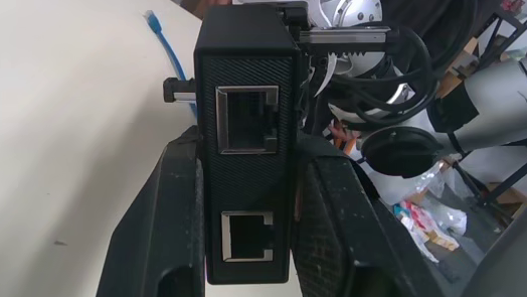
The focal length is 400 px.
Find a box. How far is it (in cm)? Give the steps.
Pixel: (245, 137)
Endpoints: (201, 143), (295, 143)
Apparent span = 295 - 201 = 94 px
Physical span ≈ 2.0 cm
Distance = focal length * physical span / apparent span = 400 * 2.0 / 94 = 8.5 cm
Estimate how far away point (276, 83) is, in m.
0.080
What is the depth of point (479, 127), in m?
0.333
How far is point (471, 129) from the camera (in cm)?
33.7
